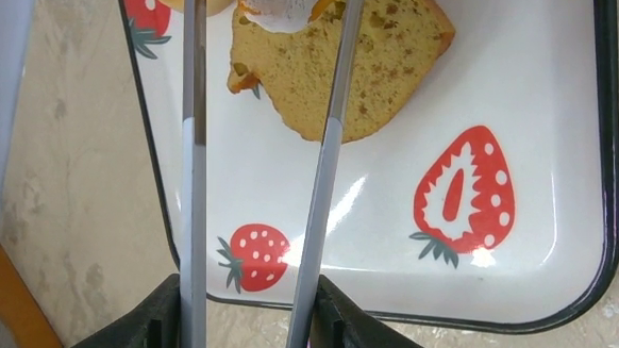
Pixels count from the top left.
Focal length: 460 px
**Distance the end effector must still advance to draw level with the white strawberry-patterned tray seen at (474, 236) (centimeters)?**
5.4

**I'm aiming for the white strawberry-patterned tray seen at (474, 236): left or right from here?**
right

